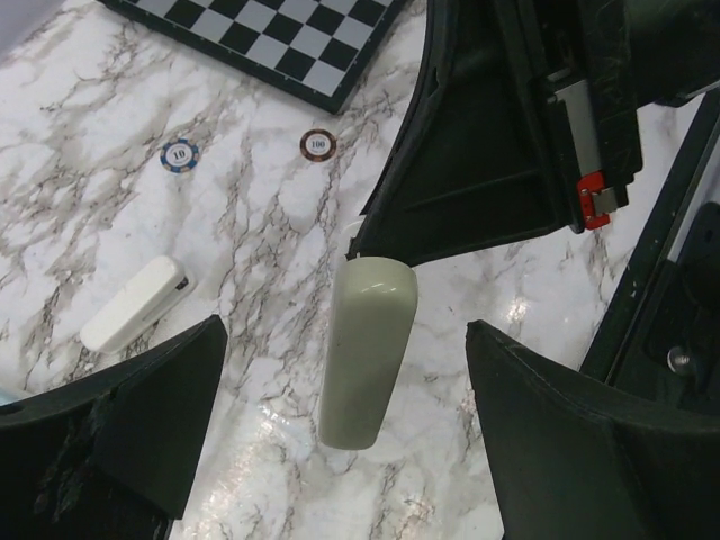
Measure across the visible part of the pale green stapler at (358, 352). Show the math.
Actual size ≈ 2.9 cm
Opposite edges: (328, 349), (401, 358)
Size in pixels = √((401 − 328)² + (358 − 349)²) = 74 px
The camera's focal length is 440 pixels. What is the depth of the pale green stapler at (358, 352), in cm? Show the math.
Distance = focal length × actual size ÷ size in pixels = 440 × 2.9 ÷ 74 = 17.2 cm
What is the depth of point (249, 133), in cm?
47.9
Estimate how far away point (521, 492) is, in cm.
9.9
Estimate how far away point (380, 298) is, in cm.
15.3
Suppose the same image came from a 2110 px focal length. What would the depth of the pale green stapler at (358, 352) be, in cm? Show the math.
Distance = focal length × actual size ÷ size in pixels = 2110 × 2.9 ÷ 74 = 82.7 cm
